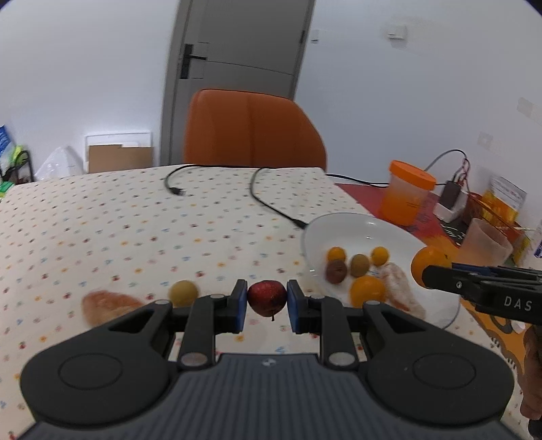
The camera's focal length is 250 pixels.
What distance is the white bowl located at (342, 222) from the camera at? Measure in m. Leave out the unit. 0.333
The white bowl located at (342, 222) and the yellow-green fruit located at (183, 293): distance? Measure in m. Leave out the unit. 0.227
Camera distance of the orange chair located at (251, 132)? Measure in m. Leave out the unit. 0.675
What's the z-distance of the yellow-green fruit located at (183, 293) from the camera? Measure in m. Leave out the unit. 0.200
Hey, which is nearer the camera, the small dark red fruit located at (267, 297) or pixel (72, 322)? small dark red fruit located at (267, 297)
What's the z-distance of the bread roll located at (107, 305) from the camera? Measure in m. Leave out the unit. 0.169
